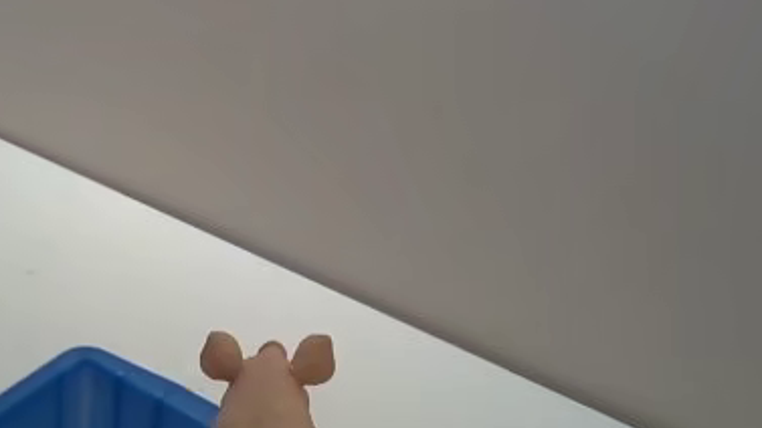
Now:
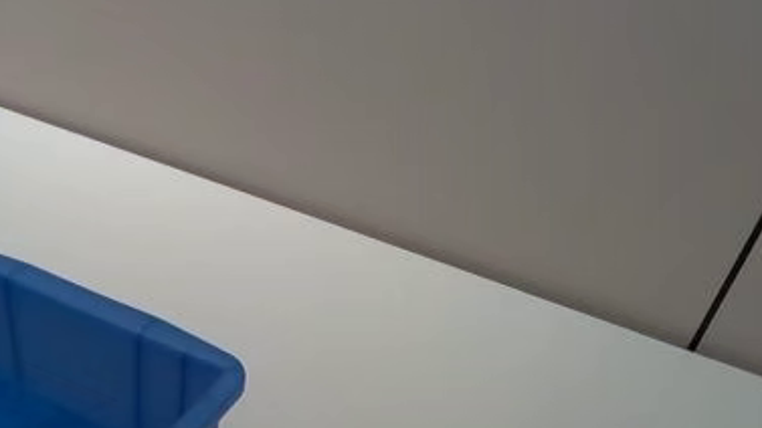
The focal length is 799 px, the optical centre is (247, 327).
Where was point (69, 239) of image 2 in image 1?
[184, 337]
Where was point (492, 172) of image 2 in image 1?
[619, 309]
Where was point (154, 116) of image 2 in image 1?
[266, 213]
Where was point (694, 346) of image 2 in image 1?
out of view
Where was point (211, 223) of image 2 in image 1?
[322, 330]
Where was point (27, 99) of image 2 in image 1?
[133, 182]
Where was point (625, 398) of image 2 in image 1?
out of view
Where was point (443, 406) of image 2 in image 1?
out of view
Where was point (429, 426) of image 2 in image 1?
out of view
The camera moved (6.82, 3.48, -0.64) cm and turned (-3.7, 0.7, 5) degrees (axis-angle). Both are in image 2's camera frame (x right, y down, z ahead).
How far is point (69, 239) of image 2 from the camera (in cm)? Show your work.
Match in image 1: (184, 337)
Lens distortion: small
With the camera's turn undone = (184, 337) rotated by (3.7, -0.7, -5) degrees = (173, 291)
Shift in x = 173 - 69 = 104 px
Pixels from centre = 173 - 247 = -74 px
Depth = (focal length * move right - pixels from centre * move ahead) / shift = (799 * 6.82 - (-74) * (-0.64)) / 104 = (5449.18 - 47.36) / 104 = 5401.82 / 104 = 51.9 cm
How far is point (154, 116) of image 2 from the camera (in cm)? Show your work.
Match in image 1: (266, 213)
Lens distortion: small
With the camera's turn undone = (266, 213) rotated by (3.7, -0.7, -5) degrees = (244, 159)
Shift in x = 244 - 154 = 90 px
Pixels from centre = 244 - 247 = -3 px
Depth = (focal length * move right - pixels from centre * move ahead) / shift = (799 * 6.82 - (-3) * (-0.64)) / 90 = (5449.18 - 1.92) / 90 = 5447.26 / 90 = 60.5 cm
